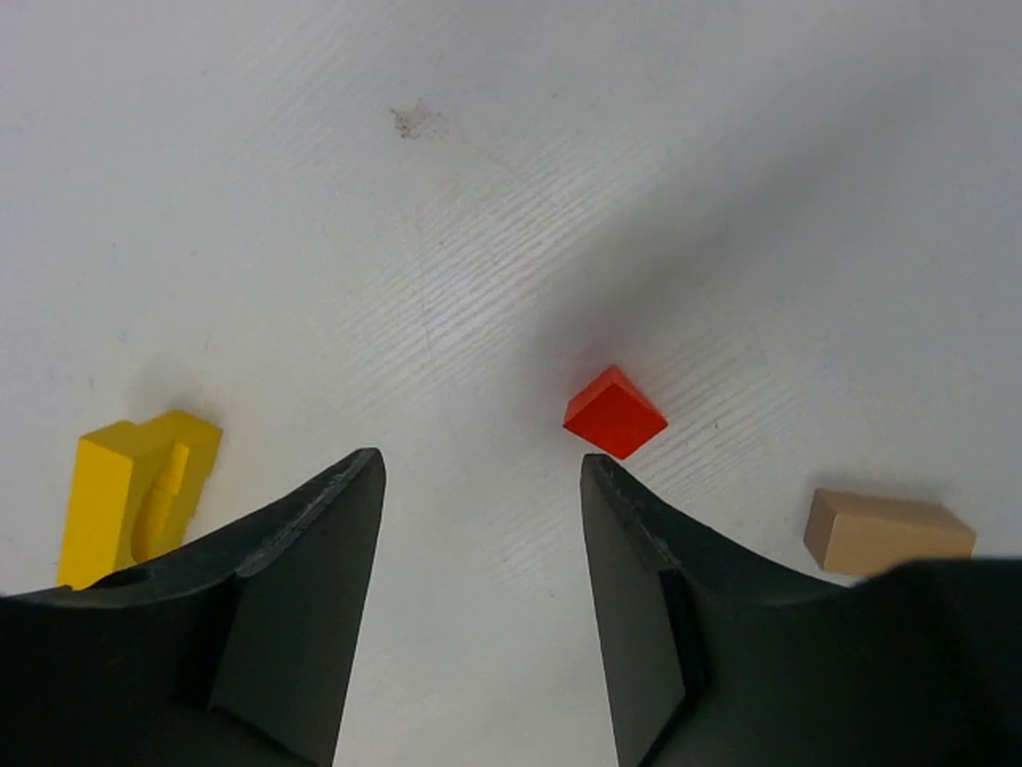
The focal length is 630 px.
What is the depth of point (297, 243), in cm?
26.0
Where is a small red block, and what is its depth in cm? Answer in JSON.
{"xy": [612, 416], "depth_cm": 23.7}
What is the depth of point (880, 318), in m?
0.234
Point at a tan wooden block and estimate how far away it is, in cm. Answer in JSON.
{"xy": [856, 534], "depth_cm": 23.0}
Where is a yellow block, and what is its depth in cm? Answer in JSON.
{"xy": [139, 472], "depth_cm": 24.8}
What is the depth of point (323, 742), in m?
0.107
